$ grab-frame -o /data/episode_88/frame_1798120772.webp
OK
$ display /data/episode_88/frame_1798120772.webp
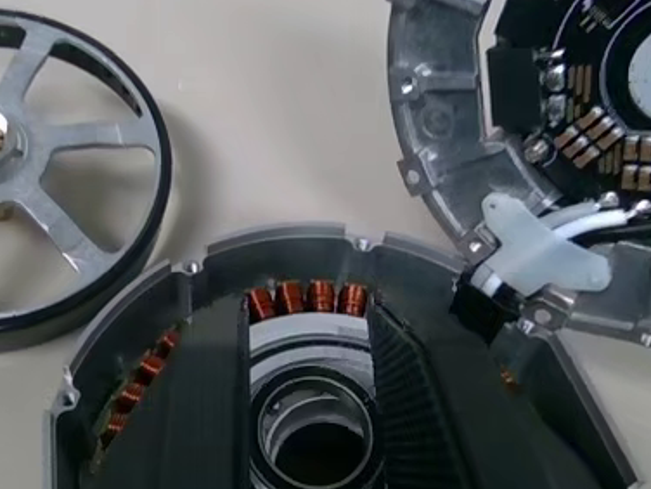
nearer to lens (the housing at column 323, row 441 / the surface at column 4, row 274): the housing at column 323, row 441
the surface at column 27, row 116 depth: 147 millimetres
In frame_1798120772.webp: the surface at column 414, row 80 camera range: 124 millimetres
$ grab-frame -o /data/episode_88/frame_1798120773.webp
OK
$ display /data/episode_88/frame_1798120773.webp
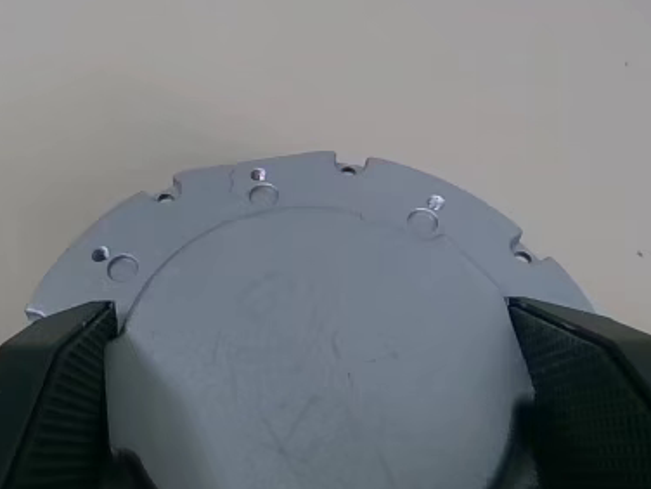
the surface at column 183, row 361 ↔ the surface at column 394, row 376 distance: 28 millimetres
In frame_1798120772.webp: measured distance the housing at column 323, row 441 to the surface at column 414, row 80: 64 millimetres
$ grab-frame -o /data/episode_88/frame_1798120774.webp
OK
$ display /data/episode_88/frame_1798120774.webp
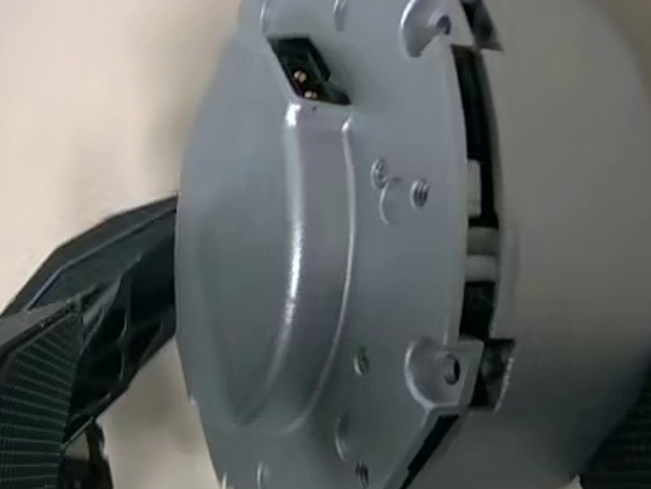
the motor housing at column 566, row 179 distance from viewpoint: 72 millimetres
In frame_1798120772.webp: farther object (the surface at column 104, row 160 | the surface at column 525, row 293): the surface at column 104, row 160
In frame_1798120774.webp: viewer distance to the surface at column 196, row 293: 110 millimetres
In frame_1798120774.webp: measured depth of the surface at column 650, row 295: 77 millimetres
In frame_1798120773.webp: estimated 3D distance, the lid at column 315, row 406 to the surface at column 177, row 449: 18 millimetres
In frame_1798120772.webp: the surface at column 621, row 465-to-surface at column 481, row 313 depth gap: 21 millimetres
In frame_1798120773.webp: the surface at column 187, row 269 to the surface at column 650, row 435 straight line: 60 millimetres
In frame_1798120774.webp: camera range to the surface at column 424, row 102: 70 millimetres
